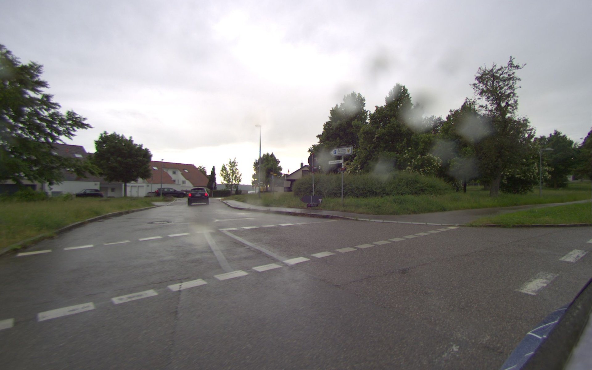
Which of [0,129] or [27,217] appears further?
[0,129]

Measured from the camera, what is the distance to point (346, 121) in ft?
107

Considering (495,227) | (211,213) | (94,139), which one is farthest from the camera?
(94,139)

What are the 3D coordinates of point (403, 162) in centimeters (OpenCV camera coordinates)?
(847, -136, 2330)

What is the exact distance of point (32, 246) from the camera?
6452 mm

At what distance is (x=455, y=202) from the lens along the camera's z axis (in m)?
16.1

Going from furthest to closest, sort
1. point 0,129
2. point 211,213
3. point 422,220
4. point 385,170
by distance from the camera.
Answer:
point 385,170 → point 0,129 → point 211,213 → point 422,220

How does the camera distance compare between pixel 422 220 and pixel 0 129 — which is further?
pixel 0 129

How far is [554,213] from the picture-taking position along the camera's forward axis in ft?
41.6

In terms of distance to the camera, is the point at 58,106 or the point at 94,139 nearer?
the point at 58,106

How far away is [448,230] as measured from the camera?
939 cm

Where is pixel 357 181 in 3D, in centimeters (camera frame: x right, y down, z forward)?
(398, -2, 1872)

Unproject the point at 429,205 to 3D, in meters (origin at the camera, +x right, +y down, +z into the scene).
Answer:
(6.50, 1.10, 14.54)

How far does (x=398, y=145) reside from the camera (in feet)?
79.9

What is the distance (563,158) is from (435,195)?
49711 mm

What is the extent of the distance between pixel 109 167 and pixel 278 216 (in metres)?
29.6

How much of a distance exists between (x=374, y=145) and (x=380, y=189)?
8686mm

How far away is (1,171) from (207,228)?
43.5 ft

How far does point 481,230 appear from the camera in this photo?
9405mm

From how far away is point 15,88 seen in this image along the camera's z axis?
15.1 meters

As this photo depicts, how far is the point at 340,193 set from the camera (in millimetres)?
18036

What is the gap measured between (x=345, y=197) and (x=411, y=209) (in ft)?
12.9

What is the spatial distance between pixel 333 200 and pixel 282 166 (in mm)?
47710
